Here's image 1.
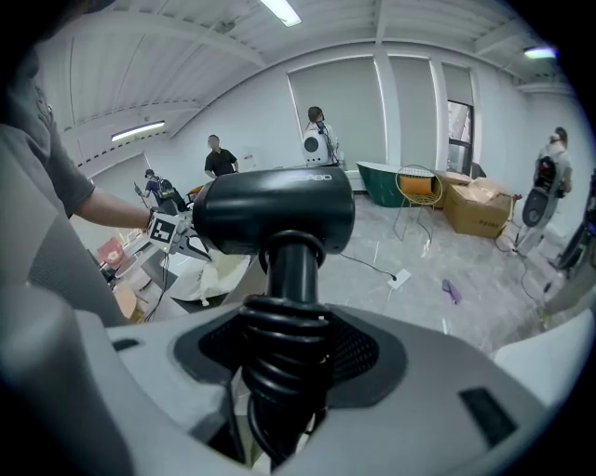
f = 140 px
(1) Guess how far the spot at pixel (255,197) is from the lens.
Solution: 0.10 metres
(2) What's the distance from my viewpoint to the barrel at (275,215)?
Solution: 0.10 metres
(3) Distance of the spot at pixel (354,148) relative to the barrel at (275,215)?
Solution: 2.92 metres
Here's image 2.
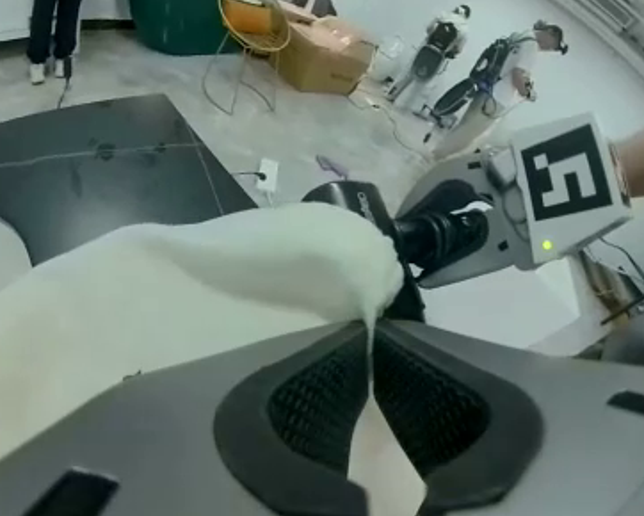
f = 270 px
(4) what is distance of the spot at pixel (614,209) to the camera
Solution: 0.09 metres
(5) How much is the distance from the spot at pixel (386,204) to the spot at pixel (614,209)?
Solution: 1.67 metres
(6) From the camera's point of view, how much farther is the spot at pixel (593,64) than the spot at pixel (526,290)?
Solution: 0.76 metres
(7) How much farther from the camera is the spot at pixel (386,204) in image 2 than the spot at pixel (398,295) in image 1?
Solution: 0.81 metres
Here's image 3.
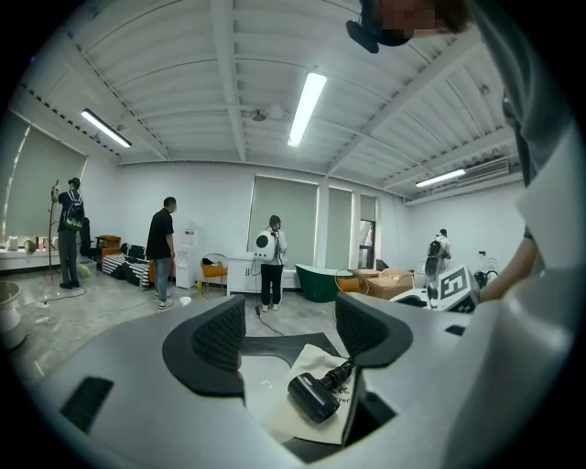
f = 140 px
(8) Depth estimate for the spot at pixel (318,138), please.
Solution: 2.13 metres
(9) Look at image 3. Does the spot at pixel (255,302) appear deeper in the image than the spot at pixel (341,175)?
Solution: No
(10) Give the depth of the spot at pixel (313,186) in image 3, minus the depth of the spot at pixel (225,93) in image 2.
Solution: 1.66 metres
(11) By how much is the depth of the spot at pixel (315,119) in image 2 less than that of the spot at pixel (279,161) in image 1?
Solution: 0.86 metres
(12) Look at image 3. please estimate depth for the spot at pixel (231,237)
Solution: 2.74 metres
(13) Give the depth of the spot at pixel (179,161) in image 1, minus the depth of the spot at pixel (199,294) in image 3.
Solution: 1.43 metres
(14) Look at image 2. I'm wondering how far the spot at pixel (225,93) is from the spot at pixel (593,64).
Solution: 4.31 metres
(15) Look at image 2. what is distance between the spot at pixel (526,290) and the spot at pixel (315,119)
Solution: 1.84 metres
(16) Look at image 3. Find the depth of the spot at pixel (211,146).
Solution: 2.31 metres
